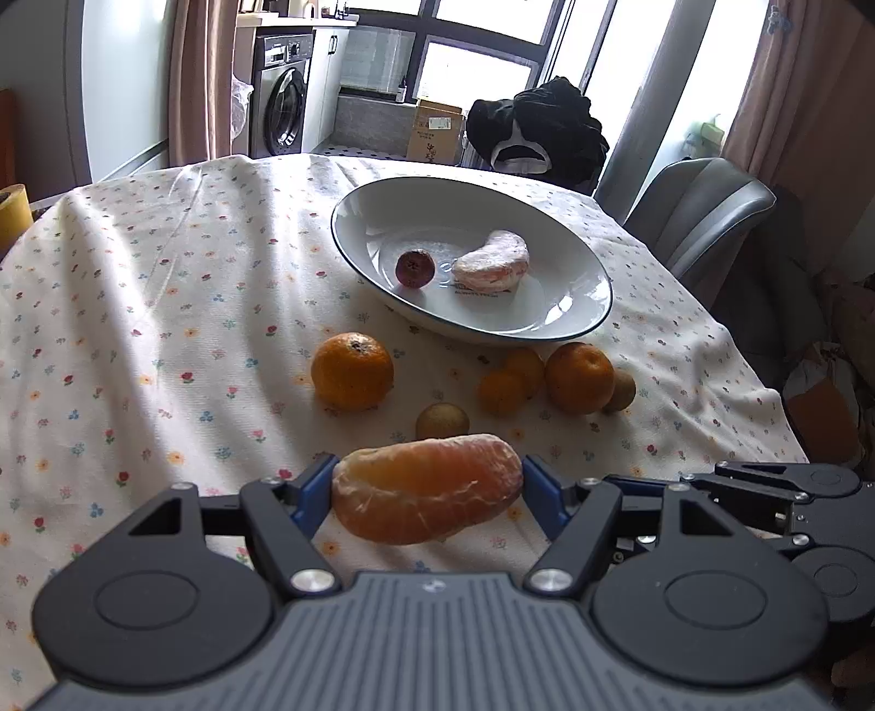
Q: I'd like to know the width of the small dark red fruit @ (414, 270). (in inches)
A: approx. 1.0 in
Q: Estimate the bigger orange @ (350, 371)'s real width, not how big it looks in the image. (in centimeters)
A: approx. 4.0 cm
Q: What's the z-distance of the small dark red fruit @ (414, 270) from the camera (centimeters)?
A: approx. 26.1 cm
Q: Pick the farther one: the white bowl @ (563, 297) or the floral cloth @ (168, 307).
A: the white bowl
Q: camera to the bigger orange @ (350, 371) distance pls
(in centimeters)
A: approx. 18.4 cm
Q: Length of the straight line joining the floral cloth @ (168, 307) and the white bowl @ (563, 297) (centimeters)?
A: approx. 28.2 cm
